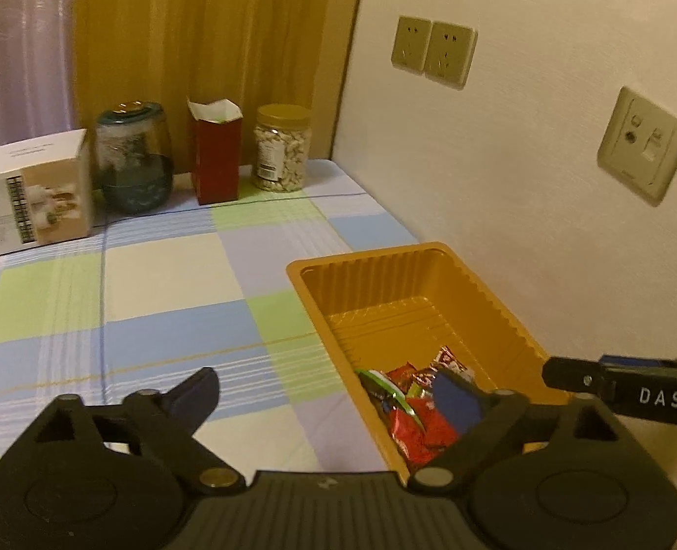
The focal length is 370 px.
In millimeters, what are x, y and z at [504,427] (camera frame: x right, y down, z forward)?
(40, 36, 76)

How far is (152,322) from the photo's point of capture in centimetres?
37.1

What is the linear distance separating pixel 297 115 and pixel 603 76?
18.53 inches

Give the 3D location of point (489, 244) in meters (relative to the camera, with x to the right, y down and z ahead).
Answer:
(0.201, -0.041, 0.461)

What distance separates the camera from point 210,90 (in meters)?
0.566

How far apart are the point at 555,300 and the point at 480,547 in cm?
41.3

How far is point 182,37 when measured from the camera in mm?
480

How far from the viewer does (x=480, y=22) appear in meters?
0.375

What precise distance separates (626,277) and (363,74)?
56.0 centimetres

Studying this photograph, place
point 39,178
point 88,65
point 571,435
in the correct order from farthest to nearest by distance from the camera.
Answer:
point 88,65 → point 39,178 → point 571,435

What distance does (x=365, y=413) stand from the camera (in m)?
0.260

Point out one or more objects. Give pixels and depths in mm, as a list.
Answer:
- wall (507, 193): 420 mm
- checked tablecloth (164, 277): 429 mm

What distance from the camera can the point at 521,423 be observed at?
80 mm

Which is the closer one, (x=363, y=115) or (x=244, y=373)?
(x=244, y=373)

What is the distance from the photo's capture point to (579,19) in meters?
0.258

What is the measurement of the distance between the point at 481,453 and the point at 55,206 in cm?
56.4

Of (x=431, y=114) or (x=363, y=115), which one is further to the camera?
(x=363, y=115)

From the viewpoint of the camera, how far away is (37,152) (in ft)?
1.246
